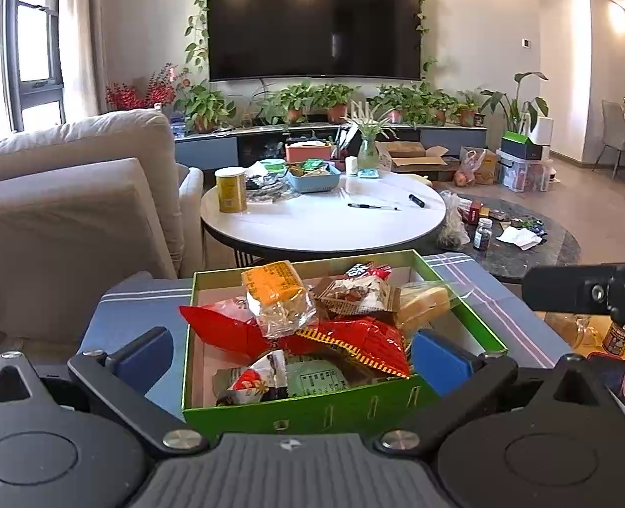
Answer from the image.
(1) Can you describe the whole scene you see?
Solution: I see a living room with a box of packaged snacks on a blue striped cloth in front of me. Behind it are a beige upholstered seat, a round white-topped table and a lower dark table with assorted items on them. Along the far wall, a row of potted plants sits beneath a large black television.
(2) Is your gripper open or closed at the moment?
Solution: My gripper is open, with its two blue-padded fingers spread well apart.
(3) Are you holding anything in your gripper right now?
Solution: No, there is nothing held between my gripper's fingers.
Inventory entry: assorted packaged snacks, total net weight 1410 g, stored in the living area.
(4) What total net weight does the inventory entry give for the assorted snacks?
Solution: The entry gives a total net weight of 1410 g.
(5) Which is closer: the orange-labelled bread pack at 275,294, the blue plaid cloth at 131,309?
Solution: The orange-labelled bread pack.
